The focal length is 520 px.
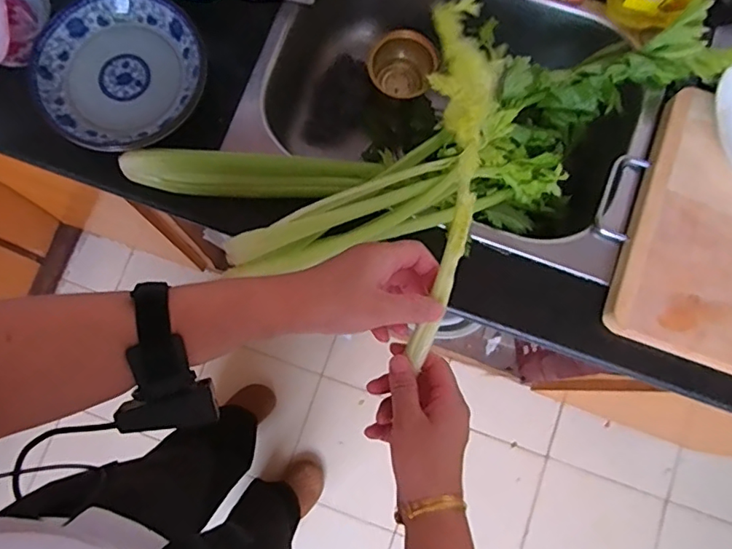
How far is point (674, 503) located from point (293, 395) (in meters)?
1.041

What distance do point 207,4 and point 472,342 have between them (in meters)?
0.912

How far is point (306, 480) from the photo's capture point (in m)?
1.308

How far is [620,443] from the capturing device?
1.443 m

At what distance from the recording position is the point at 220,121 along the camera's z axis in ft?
2.044

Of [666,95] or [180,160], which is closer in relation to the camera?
[180,160]

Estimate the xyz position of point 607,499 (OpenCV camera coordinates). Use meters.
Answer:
(0.632, 0.598, 1.425)

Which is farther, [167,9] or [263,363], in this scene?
[263,363]

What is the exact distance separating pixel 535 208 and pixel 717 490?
118.9 cm

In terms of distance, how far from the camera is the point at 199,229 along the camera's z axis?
95.4 cm

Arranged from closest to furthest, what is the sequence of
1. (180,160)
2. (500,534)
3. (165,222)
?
(180,160), (165,222), (500,534)

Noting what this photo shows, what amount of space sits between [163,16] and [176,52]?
43mm

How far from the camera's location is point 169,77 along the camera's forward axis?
62.3 centimetres

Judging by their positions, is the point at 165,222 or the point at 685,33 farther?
the point at 165,222

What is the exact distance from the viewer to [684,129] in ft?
2.117

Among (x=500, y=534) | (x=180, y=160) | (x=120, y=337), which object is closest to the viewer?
(x=120, y=337)

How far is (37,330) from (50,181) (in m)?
1.140

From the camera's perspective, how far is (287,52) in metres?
0.676

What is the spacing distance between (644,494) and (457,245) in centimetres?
136.8

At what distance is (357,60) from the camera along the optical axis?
0.809 m

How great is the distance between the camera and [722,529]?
142.6cm

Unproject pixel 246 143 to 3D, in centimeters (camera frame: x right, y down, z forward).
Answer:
(-14.9, -16.0, 64.2)

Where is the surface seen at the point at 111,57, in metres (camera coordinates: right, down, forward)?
(-0.312, -0.265, 0.626)
